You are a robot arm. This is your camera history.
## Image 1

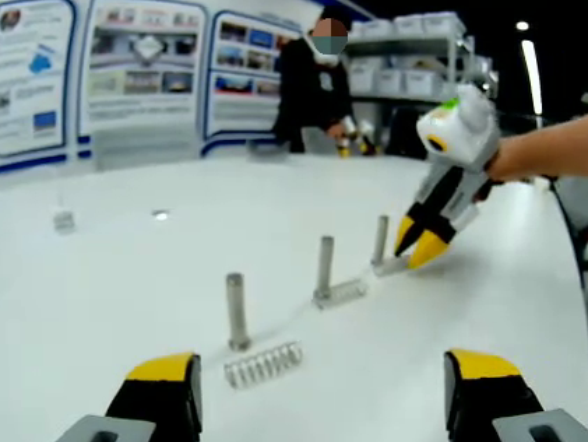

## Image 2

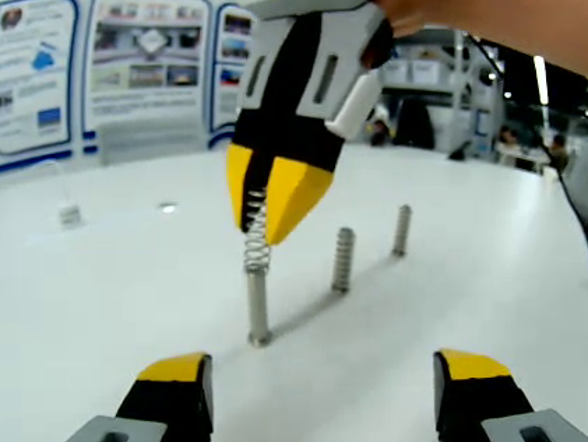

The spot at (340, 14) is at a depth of 0.4 feet.
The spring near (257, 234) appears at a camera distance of 0.5 feet.
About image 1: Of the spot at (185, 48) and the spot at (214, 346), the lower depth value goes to the spot at (214, 346).
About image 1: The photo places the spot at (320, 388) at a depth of 0.5 feet.
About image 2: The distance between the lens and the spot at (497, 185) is 2.5 feet.
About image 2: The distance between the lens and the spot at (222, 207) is 1.5 feet.
